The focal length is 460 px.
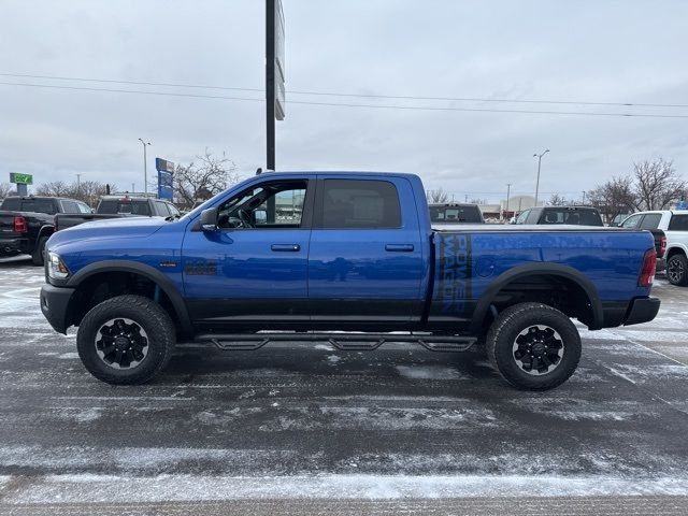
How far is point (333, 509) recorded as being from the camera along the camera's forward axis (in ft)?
8.46

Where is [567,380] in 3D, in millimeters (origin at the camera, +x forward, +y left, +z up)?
(4449, -2171, -1187)

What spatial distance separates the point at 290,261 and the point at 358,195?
35.9 inches

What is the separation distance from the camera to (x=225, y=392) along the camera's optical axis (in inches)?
165

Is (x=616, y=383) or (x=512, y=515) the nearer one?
(x=512, y=515)

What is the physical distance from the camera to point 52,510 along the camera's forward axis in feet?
8.30

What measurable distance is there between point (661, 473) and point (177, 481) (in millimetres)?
3101

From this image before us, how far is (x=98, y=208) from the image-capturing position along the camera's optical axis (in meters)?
13.0

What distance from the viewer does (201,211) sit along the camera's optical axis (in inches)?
170

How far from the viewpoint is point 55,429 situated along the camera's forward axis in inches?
136

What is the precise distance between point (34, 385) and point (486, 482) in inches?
160

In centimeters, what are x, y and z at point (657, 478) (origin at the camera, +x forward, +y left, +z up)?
(292, -200, -141)

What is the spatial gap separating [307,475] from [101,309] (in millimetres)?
2505

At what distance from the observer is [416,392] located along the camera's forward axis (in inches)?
167

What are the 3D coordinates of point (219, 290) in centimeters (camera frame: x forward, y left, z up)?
(418, 113, -30)

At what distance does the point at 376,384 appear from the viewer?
4.44 meters

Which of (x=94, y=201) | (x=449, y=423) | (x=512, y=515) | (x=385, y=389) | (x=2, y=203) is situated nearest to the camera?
(x=512, y=515)

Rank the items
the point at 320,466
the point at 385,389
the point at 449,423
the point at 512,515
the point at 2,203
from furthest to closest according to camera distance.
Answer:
1. the point at 2,203
2. the point at 385,389
3. the point at 449,423
4. the point at 320,466
5. the point at 512,515

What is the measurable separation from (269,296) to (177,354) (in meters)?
1.87

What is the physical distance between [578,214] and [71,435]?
436 inches

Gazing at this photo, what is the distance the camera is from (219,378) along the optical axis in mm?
4531

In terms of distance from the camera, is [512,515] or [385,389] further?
[385,389]

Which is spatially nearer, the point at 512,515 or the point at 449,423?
the point at 512,515
